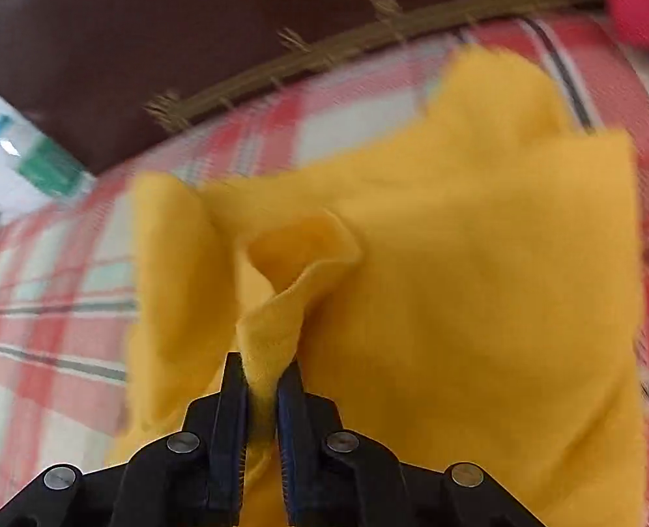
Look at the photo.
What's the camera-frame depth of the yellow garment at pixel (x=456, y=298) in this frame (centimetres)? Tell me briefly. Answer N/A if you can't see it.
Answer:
Around 12.4 cm.
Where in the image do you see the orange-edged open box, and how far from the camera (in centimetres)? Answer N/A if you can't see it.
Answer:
N/A
